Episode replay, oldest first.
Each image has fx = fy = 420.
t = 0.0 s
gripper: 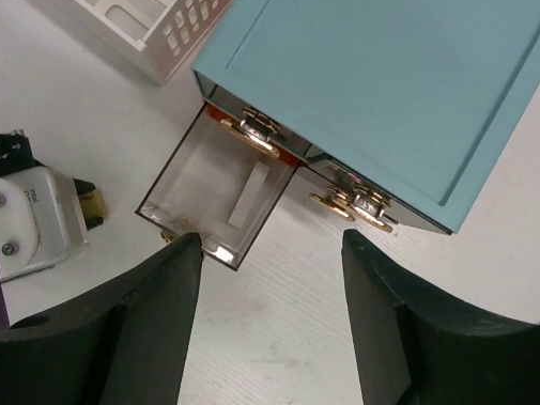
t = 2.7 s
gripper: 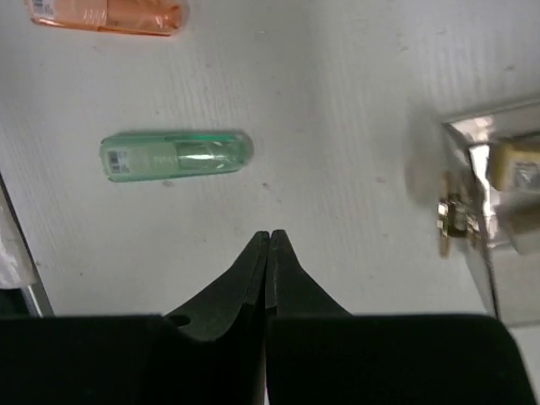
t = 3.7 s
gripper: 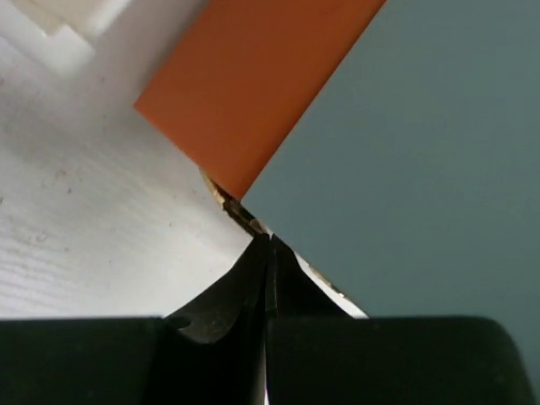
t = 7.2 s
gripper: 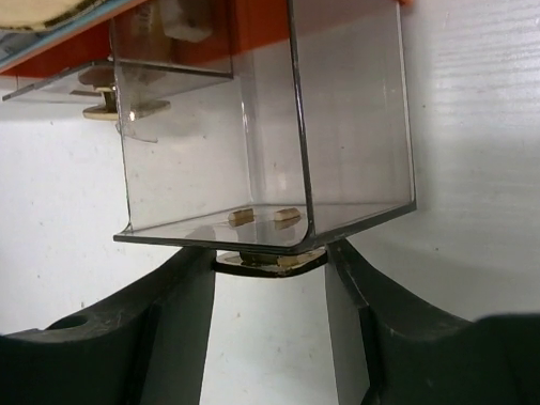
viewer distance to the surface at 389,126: 5 in
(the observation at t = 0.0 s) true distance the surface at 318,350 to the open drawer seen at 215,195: 6 in
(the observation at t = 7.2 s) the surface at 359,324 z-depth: 3 in
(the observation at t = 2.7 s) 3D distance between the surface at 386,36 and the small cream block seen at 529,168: 4 in
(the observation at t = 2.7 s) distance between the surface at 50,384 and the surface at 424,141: 8 in
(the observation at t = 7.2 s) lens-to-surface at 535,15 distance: 5 in
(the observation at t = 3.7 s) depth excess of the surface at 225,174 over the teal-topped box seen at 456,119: 1 in
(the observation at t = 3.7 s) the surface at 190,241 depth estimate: 8 in
